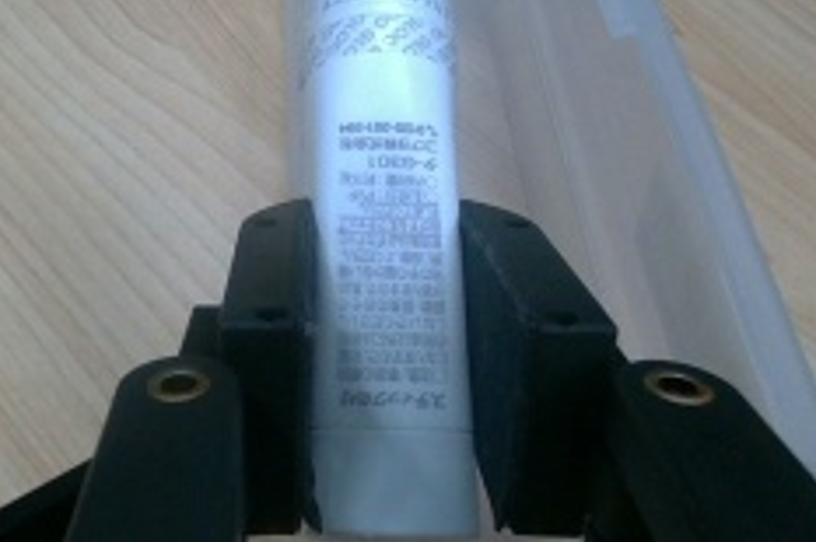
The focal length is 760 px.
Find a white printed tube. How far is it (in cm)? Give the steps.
Pixel: (376, 61)
Edges: (320, 227), (456, 222)
Size in the image = sqrt((456 - 320)**2 + (227 - 222)**2) = 136 px
Real size ~ 1.8 cm
Depth = focal length * real size / size in the image = 760 * 1.8 / 136 = 10.1 cm
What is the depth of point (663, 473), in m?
0.061
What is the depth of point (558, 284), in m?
0.082
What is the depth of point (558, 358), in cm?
7.5
